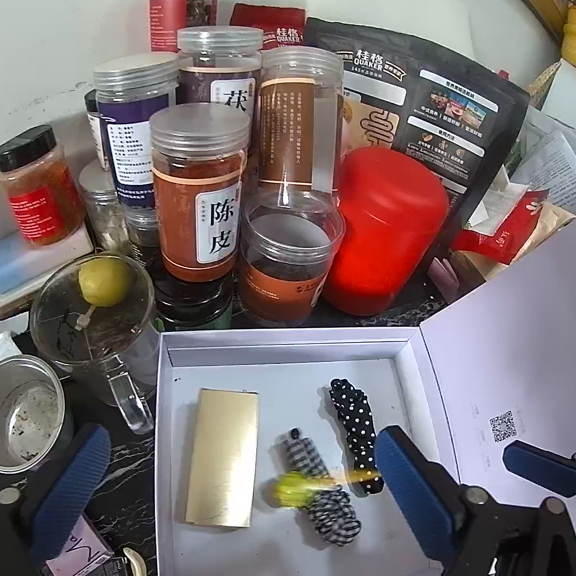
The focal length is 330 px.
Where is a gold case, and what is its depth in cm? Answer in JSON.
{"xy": [224, 459], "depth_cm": 21.1}
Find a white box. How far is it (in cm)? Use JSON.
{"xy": [294, 573], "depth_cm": 19.9}
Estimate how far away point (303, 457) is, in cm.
23.3
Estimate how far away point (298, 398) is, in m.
0.28
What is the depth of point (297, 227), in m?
0.22
